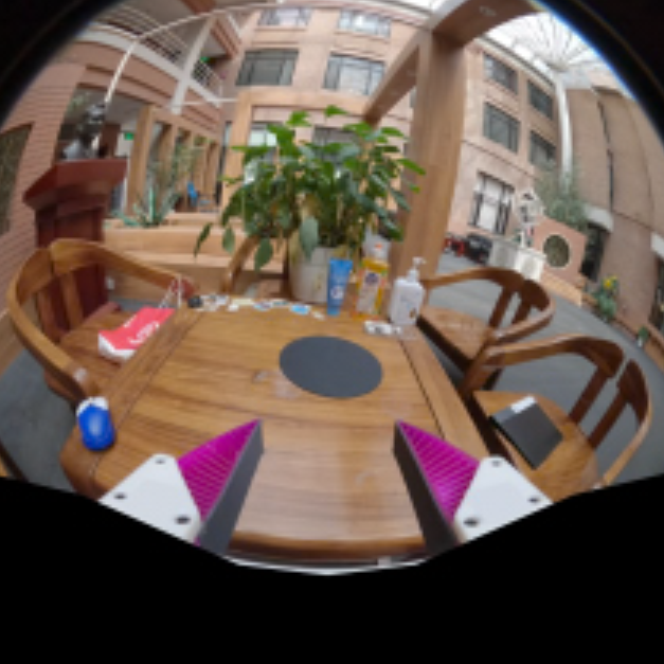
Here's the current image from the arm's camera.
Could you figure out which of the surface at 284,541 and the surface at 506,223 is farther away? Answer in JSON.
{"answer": "surface at 506,223"}
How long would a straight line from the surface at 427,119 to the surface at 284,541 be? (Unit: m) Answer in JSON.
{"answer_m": 2.10}
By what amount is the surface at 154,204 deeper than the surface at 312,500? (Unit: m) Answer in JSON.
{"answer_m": 2.08}
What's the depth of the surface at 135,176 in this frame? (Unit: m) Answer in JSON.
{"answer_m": 3.71}
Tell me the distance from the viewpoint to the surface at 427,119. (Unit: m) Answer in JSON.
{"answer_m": 1.35}
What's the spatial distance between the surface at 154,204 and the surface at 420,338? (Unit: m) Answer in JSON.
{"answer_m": 3.11}
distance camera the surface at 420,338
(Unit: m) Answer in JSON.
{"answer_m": 0.73}
